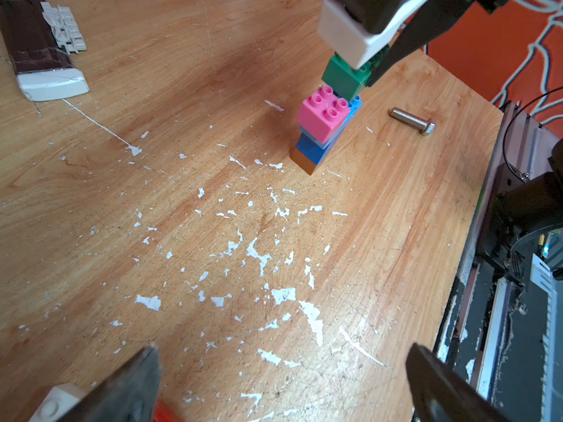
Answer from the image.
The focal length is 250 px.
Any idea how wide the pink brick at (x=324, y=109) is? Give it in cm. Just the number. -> 3.4
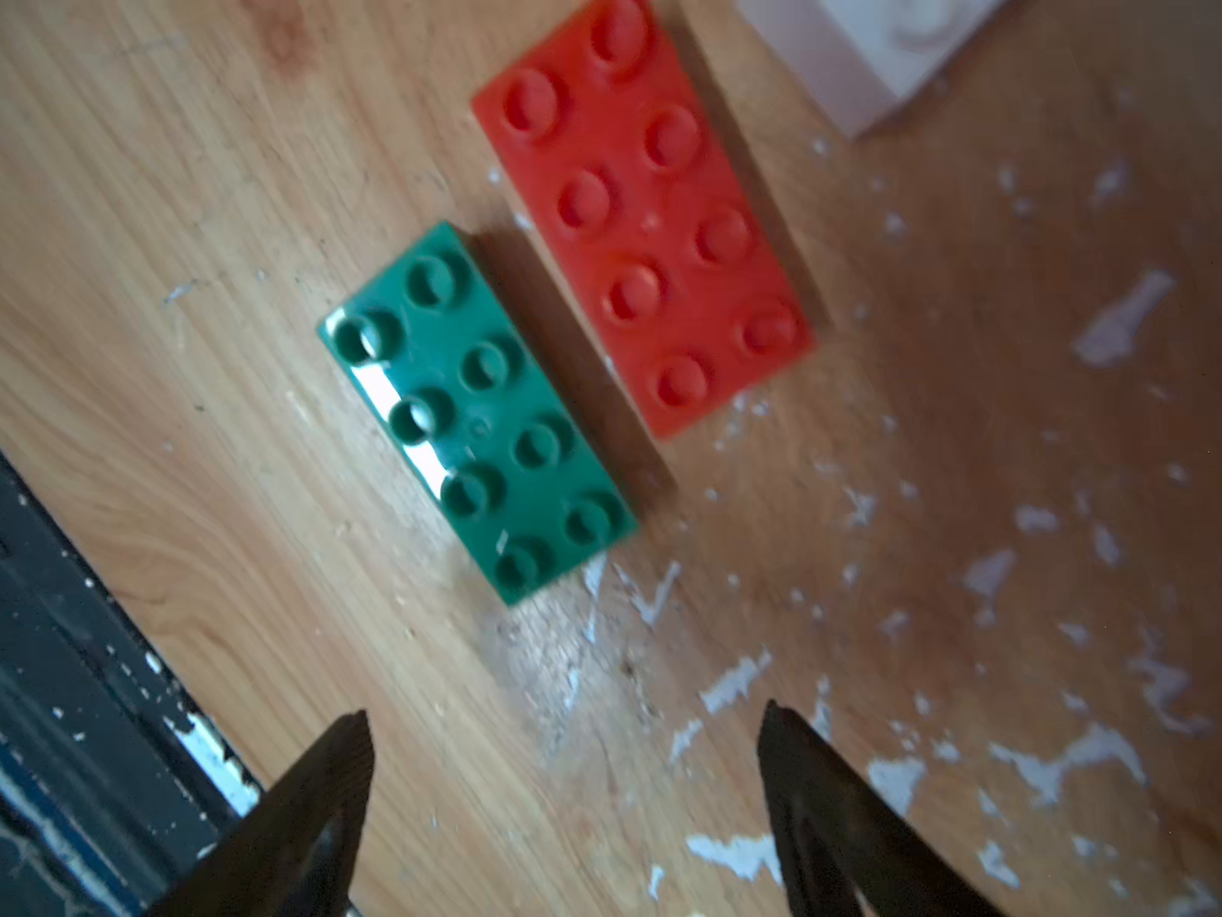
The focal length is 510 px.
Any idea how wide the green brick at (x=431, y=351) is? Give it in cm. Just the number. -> 3.1
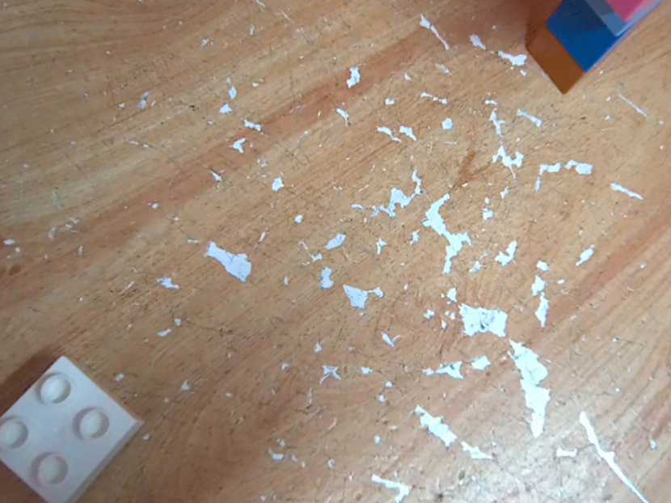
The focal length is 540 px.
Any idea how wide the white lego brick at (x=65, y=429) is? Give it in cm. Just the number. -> 3.3
